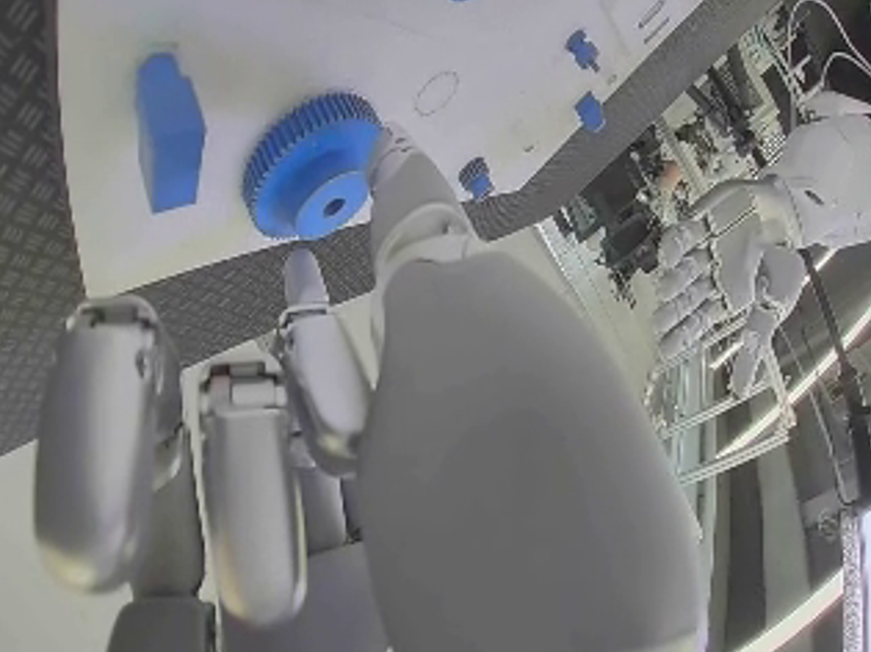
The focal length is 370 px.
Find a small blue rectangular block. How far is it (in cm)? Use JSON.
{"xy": [170, 128], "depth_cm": 6.6}
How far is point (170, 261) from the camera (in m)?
0.138
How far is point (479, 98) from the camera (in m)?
0.183
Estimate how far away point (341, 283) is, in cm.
30.0
